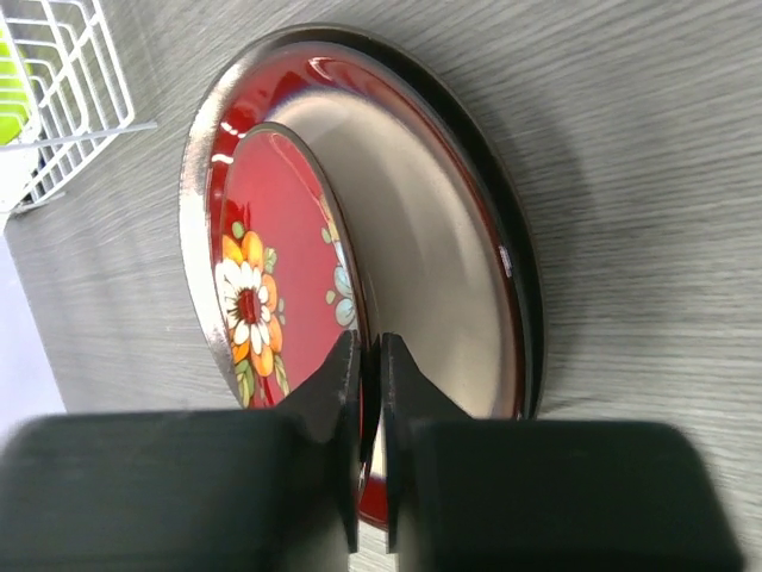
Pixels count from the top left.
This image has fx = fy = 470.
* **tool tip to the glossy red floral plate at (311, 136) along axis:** 7.7 centimetres
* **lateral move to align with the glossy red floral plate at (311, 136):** 2.5 centimetres left
